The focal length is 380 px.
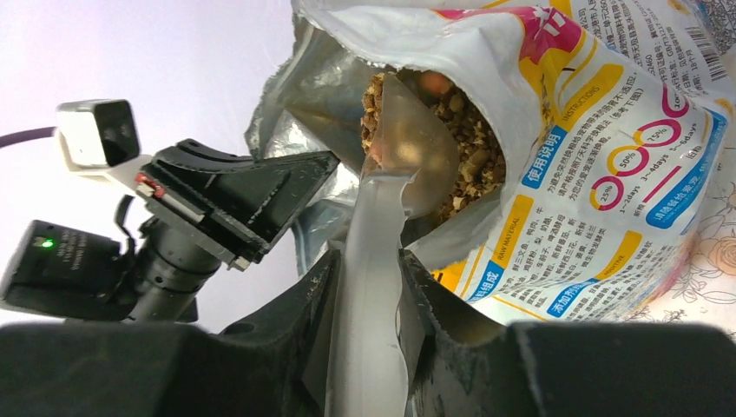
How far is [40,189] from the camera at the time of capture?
0.599 metres

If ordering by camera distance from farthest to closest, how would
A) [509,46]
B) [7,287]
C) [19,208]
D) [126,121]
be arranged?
[19,208], [126,121], [7,287], [509,46]

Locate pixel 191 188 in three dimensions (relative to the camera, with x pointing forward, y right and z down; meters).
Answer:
(0.252, -0.122, -0.016)

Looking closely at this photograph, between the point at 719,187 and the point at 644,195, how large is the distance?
0.127 m

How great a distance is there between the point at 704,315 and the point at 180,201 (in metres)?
0.371

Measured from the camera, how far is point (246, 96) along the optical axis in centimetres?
68.1

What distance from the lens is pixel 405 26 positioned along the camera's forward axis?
154 millimetres

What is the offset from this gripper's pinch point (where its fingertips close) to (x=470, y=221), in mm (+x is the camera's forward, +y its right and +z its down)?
(21, 46, -14)

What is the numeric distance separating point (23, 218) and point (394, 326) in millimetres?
739

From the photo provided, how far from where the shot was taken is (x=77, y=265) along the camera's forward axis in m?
0.252

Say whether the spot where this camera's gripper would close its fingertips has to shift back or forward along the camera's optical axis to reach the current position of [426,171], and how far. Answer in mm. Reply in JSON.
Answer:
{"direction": "forward", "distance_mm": 28}

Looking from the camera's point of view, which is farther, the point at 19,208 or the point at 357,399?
the point at 19,208

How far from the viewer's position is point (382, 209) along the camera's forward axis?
0.151 m

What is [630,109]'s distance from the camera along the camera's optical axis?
0.158 meters

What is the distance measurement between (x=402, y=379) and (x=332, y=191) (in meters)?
0.198

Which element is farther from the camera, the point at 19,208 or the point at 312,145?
the point at 19,208

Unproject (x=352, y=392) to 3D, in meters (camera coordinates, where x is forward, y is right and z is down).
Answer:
(0.113, -0.006, 0.054)

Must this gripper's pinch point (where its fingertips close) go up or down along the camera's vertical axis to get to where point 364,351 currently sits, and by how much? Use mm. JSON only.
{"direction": "down", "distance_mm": 26}

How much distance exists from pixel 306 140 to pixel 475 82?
0.172 m

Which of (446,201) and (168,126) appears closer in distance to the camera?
(446,201)

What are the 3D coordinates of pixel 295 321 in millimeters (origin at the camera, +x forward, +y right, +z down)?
(79, -16, 23)

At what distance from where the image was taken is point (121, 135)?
0.867 ft

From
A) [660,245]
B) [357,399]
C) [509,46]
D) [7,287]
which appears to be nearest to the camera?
[357,399]

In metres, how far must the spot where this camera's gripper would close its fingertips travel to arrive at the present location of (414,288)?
0.048

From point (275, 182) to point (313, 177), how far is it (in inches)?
1.05

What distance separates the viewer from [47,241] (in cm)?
24.0

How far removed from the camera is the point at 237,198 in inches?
10.21
